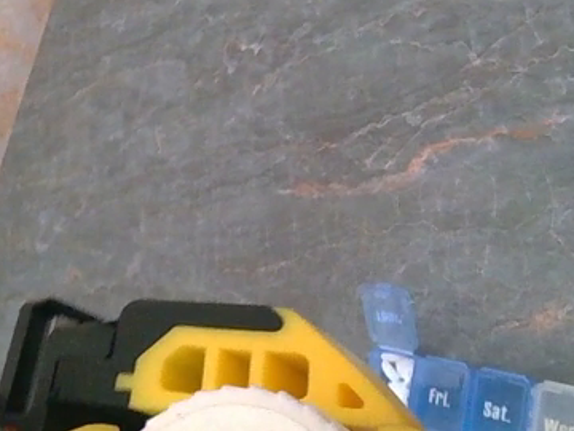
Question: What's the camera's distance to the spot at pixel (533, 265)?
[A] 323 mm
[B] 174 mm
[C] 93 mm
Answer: A

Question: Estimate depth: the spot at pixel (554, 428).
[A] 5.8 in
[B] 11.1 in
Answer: B

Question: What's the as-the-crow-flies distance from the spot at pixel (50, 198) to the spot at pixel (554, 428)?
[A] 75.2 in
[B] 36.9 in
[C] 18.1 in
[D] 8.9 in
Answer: C

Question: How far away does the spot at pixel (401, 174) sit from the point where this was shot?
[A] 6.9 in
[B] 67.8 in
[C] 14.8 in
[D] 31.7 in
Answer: C

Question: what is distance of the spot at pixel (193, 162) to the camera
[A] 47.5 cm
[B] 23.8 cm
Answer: A

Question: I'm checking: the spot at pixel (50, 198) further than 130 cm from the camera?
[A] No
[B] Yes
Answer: A

